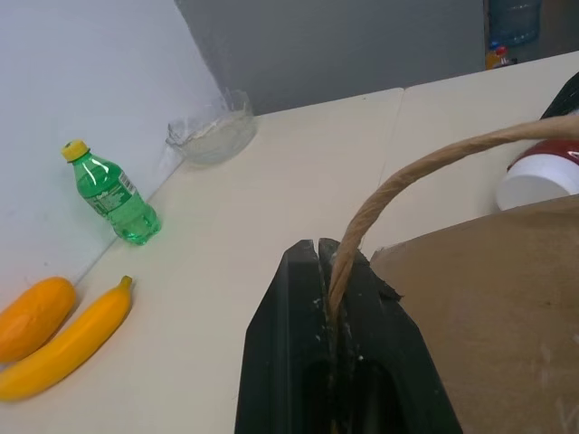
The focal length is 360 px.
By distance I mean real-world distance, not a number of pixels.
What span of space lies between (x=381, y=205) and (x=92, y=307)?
415mm

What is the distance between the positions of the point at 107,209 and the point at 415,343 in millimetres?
487

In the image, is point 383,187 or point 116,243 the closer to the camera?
point 383,187

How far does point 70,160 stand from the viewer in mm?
442

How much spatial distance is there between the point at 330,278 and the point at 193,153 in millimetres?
604

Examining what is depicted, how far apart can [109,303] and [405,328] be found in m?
0.409

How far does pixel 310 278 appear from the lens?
70 mm

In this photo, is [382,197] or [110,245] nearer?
[382,197]

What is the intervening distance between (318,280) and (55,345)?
1.345 feet

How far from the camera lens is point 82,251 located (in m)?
0.519

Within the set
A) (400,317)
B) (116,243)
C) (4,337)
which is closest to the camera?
(400,317)

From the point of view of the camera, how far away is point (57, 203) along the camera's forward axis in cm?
49.6

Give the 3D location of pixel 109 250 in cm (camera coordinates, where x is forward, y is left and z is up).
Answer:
(54.6, 27.9, -5.1)

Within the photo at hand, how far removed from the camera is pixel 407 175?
0.215ft

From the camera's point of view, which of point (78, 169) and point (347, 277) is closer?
point (347, 277)

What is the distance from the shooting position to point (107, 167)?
46.2 cm

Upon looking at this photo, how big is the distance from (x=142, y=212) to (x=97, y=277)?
0.112 m

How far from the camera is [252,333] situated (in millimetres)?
67

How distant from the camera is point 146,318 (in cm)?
39.4

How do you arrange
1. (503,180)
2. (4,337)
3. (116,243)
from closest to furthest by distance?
(503,180) < (4,337) < (116,243)

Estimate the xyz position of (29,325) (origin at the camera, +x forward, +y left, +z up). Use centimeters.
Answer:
(40.1, 29.8, -12.2)

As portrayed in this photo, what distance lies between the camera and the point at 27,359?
1.211 feet

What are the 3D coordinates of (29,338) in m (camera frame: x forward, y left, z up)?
(0.399, 0.296, -0.137)
